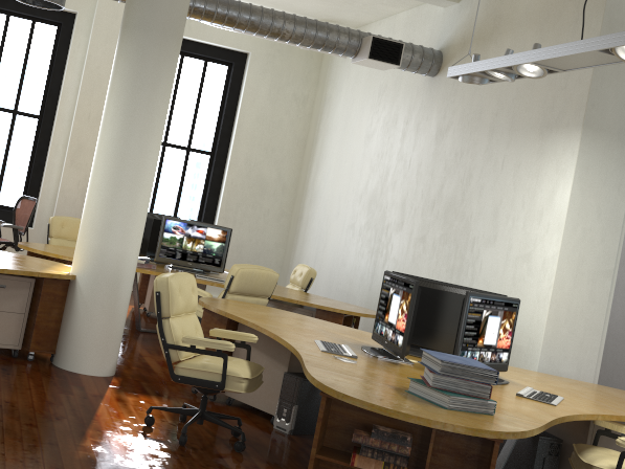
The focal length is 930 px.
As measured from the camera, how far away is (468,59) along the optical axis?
1026 cm

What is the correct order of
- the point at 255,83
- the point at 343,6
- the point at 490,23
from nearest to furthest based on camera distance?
the point at 490,23 < the point at 343,6 < the point at 255,83

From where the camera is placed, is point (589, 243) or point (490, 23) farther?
point (490, 23)

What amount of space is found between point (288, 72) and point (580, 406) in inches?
368

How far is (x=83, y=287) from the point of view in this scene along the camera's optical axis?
7.21m

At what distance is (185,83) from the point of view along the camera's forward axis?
22.1 meters

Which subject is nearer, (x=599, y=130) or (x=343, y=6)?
(x=599, y=130)

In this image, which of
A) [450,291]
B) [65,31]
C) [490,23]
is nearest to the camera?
[450,291]

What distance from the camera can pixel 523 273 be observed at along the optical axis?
863cm

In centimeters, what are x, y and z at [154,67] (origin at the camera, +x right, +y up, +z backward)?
(-125, 132, -721)

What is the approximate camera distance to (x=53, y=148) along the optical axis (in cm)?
1336

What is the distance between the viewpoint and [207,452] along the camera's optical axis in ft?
19.1

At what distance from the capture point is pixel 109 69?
524 inches

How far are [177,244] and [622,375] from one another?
24.8 feet

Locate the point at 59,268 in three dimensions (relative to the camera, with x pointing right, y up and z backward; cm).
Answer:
(-209, -29, -750)

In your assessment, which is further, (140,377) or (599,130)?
(599,130)

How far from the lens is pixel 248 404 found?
717cm

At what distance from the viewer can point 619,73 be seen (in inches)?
326

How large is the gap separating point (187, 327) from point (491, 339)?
1.99 m

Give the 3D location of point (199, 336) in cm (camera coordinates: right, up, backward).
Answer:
(-77, -69, -633)

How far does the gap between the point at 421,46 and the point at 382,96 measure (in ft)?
4.92

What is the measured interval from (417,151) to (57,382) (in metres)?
5.67

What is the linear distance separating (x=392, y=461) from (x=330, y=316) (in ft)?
16.0
